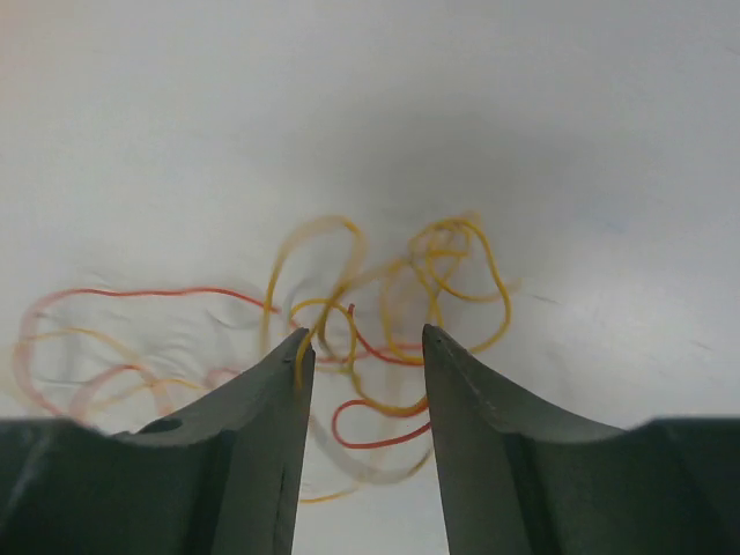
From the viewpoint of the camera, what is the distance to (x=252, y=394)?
9.0cm

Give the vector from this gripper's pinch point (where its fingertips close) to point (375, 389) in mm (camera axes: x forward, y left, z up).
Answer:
(47, -3, -28)

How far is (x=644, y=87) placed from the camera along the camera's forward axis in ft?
0.53

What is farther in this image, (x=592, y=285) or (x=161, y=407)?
(x=161, y=407)

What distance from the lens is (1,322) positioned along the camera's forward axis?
0.840ft

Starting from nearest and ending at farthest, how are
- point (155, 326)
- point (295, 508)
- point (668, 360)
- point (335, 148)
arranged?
point (295, 508) → point (668, 360) → point (335, 148) → point (155, 326)

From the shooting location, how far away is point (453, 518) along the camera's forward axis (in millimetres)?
104

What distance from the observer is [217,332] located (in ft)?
0.71

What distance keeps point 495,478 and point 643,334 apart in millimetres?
128

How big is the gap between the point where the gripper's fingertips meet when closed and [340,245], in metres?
0.06

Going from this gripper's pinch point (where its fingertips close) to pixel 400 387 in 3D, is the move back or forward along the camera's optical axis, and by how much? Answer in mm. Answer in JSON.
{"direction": "forward", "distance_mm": 44}

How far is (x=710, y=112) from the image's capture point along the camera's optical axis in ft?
0.51

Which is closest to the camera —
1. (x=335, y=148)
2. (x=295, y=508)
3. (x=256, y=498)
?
(x=256, y=498)

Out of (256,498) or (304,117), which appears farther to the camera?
(304,117)

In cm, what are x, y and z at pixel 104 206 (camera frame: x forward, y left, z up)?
(23.0, 13.7, 4.0)

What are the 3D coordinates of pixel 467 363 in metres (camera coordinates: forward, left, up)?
(0.108, -0.023, -0.019)

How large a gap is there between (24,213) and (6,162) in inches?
1.20

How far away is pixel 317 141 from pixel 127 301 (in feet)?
0.42

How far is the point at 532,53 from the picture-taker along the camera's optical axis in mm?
170

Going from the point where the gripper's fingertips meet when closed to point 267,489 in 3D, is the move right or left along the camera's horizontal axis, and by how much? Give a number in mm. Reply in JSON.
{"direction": "left", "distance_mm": 19}

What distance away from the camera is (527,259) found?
17.6 cm

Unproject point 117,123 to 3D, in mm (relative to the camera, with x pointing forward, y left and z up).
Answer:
(225, 128, 81)

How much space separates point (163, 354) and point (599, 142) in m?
0.22

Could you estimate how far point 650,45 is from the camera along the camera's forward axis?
159mm

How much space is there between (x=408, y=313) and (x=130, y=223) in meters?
0.15

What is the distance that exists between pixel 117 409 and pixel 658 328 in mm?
256
